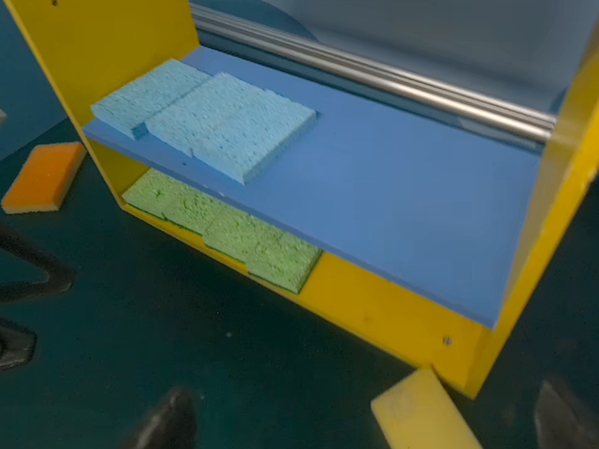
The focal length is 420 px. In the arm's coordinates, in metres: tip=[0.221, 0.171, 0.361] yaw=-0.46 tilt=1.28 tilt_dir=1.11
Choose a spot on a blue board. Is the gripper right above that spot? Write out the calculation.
Blue board: pixel (409, 194)
Where the gripper would land: below the image
Error right in the image: about 0.056 m
Error up in the image: about 0.256 m
Image right, in the arm's axes = (cos(yaw), sin(yaw)) = (cos(-0.46), sin(-0.46)) = (0.896, -0.444)
Image up, in the arm's axes = (-sin(yaw), cos(yaw)) = (0.444, 0.896)
Move = error right * image right + error up * image up = 0.056 * (0.896, -0.444) + 0.256 * (0.444, 0.896) = (0.164, 0.205) m
Goal = tip + move = (0.221, 0.171) + (0.164, 0.205) = (0.385, 0.376) m
Length of the move = sqrt(0.164^2 + 0.205^2) = 0.263 m
Lined up (within 0.02 m)? 0.263 >= 0.02, so no
